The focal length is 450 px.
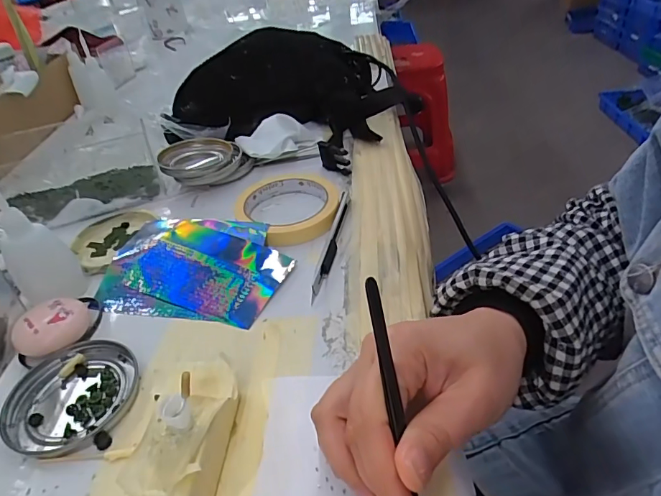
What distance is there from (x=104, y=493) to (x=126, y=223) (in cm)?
26.5

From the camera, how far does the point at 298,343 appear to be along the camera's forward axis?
1.008ft

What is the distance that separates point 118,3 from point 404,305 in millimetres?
1447

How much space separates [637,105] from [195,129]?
2408 mm

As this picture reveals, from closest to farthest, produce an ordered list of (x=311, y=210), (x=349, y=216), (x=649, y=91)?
(x=349, y=216) → (x=311, y=210) → (x=649, y=91)

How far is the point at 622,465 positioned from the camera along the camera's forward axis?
254 mm

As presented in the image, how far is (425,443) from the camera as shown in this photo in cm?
18.6

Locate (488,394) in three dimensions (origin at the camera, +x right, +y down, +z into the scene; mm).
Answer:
(73, 68, 208)

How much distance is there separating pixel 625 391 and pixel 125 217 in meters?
0.426

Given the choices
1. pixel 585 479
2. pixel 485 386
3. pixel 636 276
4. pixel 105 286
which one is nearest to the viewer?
pixel 485 386

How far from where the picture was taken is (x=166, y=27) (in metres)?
1.103

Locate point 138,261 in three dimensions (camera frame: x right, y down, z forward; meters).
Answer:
(-0.163, 0.011, 0.380)

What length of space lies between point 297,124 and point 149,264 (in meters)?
0.263

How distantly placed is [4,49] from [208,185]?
0.493m

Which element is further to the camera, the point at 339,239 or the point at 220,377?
the point at 339,239

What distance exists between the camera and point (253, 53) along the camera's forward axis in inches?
23.28

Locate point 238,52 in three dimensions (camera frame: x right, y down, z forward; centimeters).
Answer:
(-12.1, -25.9, 59.4)

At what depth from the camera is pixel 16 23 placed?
23.25 inches

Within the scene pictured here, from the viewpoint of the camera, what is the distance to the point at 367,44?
33.72 inches

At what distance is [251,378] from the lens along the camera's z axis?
11.31 inches

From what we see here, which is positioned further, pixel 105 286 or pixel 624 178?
pixel 105 286

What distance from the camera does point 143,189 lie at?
1.538 ft

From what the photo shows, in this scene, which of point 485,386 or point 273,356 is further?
point 273,356
